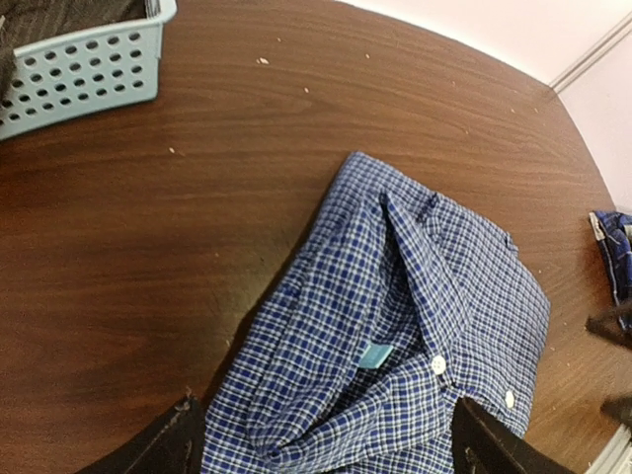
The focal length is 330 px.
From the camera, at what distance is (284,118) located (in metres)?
0.275

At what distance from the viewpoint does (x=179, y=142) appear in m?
0.230

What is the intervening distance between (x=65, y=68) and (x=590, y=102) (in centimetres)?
98.2

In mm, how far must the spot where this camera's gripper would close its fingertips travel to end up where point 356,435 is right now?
75

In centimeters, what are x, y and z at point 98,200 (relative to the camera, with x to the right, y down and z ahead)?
(-15.7, -3.2, 19.3)

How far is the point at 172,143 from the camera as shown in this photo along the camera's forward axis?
228mm

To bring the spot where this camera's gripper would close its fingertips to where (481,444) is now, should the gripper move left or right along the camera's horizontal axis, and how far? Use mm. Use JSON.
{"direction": "right", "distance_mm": 40}

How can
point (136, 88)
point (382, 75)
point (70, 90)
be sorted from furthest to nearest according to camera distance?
1. point (382, 75)
2. point (136, 88)
3. point (70, 90)

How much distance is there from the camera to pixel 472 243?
0.239 metres

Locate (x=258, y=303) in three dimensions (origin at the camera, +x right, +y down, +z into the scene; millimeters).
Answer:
(-43, 37, 211)

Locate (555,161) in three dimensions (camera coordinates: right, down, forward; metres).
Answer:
(0.395, -0.146, 0.461)

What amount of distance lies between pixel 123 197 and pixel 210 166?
69mm

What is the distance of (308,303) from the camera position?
0.592 feet

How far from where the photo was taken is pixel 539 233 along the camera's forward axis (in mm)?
359

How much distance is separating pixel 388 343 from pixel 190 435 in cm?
14.2

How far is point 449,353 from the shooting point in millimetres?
198

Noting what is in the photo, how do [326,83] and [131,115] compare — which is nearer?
[131,115]

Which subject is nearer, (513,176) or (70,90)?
(70,90)

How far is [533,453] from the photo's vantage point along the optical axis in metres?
0.056

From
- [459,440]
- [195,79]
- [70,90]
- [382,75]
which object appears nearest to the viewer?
[459,440]

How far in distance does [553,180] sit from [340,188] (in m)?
0.401

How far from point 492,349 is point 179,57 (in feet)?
1.201

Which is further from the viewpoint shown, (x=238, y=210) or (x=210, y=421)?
(x=238, y=210)

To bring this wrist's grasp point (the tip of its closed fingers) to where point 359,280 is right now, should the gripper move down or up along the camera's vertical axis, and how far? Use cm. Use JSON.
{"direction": "up", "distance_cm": 3.4}

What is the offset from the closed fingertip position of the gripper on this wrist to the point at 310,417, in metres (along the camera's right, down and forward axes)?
(-0.008, 0.027, 0.050)

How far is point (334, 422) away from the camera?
14.4 cm

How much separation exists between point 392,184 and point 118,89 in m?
0.228
